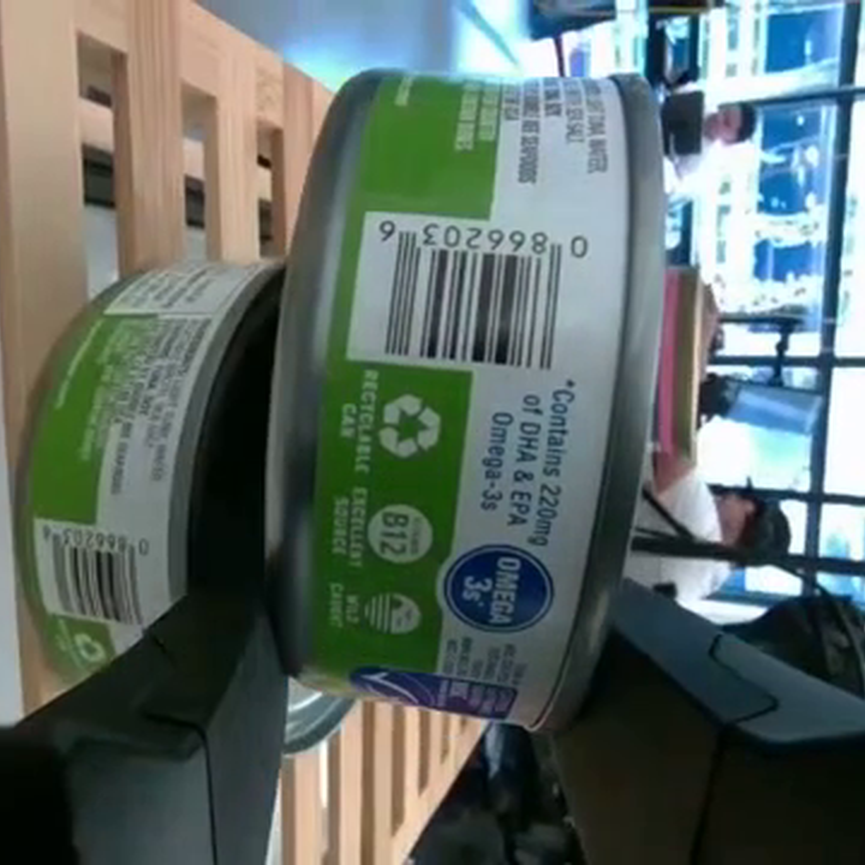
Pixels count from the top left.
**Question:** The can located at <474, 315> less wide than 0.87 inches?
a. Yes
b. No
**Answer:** b

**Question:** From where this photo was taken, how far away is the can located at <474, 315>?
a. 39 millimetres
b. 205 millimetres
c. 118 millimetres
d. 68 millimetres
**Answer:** d

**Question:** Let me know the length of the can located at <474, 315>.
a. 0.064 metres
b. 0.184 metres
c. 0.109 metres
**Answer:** a

